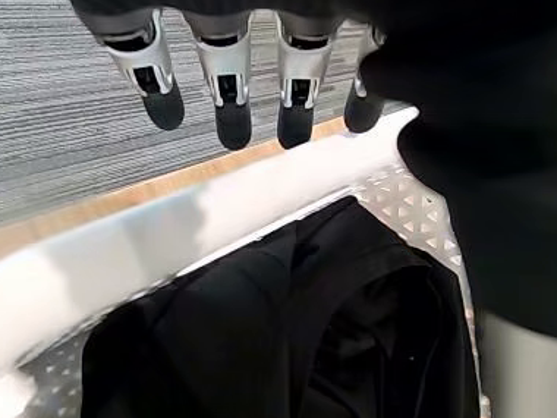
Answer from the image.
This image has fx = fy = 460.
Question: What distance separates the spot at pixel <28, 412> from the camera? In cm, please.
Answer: About 14.6 centimetres.

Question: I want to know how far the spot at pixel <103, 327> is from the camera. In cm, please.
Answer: About 16.0 centimetres.

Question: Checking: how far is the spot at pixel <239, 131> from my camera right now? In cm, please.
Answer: About 17.2 centimetres.

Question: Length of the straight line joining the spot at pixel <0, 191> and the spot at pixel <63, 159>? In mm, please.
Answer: About 92 millimetres.

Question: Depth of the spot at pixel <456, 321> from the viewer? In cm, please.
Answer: About 25.4 centimetres.

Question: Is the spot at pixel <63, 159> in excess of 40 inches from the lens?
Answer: No.

